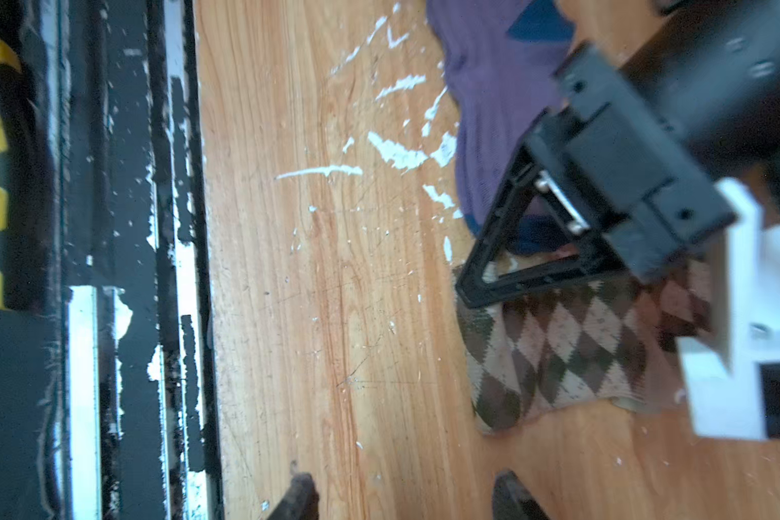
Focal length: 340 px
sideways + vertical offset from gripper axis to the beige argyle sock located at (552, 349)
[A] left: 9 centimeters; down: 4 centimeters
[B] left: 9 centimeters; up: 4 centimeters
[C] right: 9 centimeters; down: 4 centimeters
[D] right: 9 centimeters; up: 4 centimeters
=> C
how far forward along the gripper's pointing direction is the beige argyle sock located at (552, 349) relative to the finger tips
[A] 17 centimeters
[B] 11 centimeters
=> B
